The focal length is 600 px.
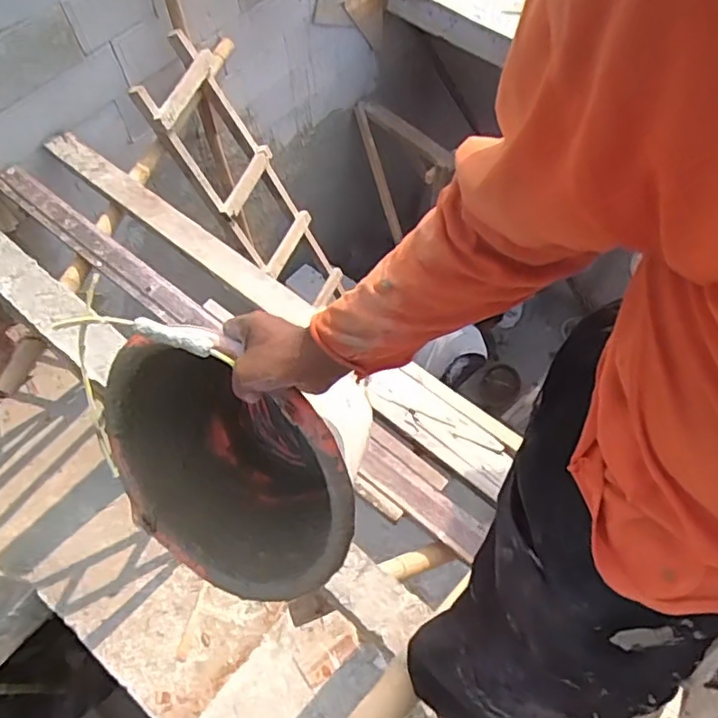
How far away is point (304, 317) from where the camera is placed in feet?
5.883

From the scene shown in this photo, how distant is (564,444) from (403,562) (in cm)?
105.9

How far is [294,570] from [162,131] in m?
1.932

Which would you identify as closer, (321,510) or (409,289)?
(409,289)

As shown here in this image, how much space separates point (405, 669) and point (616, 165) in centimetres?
99.4

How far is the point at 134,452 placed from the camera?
66.3 centimetres

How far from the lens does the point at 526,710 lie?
0.620 metres

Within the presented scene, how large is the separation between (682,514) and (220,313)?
1583mm

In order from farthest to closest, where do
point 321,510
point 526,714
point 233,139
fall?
point 233,139
point 321,510
point 526,714

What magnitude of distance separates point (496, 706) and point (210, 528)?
37.9 centimetres

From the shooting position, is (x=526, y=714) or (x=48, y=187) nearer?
(x=526, y=714)

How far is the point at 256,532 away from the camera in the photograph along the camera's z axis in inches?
27.76

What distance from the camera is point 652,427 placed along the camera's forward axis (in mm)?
334

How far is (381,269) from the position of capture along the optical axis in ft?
1.507

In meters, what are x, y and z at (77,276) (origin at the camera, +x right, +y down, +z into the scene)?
(-0.882, -0.259, 1.879)

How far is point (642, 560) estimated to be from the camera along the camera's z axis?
15.05 inches

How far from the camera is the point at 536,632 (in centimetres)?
52.7

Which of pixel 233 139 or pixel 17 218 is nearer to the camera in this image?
pixel 17 218

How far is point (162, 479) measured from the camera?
67.7cm

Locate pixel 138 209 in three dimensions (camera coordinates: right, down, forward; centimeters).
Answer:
(-70.4, -47.8, 191.8)

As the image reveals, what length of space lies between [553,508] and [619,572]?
0.082 meters

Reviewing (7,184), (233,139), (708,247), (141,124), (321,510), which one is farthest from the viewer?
(233,139)

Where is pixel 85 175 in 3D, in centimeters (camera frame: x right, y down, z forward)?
(-95.5, -63.9, 209.5)
